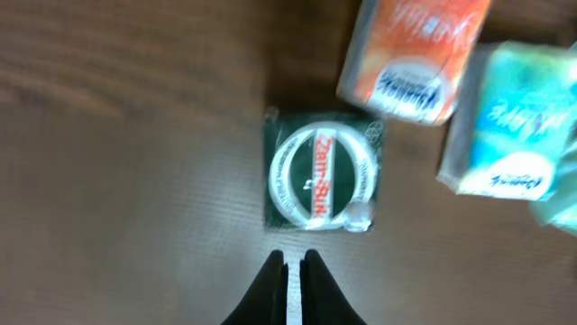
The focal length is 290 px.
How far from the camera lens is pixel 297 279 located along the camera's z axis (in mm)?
74

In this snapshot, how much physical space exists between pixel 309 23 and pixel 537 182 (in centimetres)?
14.3

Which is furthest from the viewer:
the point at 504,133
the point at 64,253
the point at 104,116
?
the point at 64,253

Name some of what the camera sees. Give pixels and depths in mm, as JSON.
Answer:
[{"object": "green packet", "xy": [322, 171], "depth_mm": 152}]

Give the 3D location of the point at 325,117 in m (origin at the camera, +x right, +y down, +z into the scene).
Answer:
(0.017, -0.023, 0.146)

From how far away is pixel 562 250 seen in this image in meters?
0.191

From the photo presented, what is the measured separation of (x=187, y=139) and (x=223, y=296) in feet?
0.353

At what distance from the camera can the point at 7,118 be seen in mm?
167

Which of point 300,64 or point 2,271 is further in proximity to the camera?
point 2,271

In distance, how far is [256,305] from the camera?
0.209 ft

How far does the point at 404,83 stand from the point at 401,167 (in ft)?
0.187

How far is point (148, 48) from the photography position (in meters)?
0.159

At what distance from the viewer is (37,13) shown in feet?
0.506

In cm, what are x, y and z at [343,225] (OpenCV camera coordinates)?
(2.8, 3.3, 15.7)

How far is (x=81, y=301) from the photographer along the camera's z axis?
19.6cm

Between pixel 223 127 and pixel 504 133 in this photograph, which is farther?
pixel 223 127

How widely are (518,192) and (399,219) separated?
64 mm

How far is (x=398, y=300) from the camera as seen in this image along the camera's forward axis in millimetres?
199
